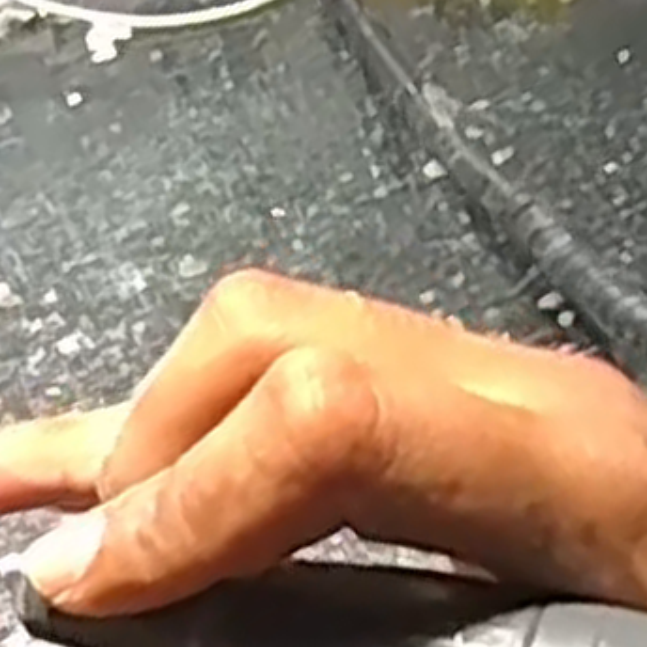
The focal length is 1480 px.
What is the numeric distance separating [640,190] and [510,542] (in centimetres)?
25.7

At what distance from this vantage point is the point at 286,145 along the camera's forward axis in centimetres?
45.6

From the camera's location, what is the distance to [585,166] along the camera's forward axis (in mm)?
435

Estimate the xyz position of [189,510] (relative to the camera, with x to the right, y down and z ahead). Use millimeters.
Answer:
(-16, 23, 185)

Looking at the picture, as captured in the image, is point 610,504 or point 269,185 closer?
point 610,504

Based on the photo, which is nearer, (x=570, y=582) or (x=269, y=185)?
(x=570, y=582)

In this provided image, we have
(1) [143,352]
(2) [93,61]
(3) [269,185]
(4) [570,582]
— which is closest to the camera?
(4) [570,582]

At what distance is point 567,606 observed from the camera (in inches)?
7.53

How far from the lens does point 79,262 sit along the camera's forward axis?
428 millimetres

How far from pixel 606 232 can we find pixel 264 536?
0.825 feet

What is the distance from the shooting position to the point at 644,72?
1.527 feet

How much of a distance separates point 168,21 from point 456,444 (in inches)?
14.17

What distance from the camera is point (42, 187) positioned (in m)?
0.46

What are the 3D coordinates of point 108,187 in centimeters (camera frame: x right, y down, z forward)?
(-6.6, -4.2, 45.3)

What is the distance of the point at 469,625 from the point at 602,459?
0.090ft

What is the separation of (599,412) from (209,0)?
350 mm

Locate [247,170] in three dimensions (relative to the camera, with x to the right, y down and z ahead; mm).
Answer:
(-23, -47, 451)

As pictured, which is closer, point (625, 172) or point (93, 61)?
point (625, 172)

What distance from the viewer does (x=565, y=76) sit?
0.47 meters

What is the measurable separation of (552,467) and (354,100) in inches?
11.59

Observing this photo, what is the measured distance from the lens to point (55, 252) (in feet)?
1.42

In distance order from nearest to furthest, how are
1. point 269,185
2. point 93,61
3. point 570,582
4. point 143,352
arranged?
point 570,582 < point 143,352 < point 269,185 < point 93,61

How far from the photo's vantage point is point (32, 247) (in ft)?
1.43
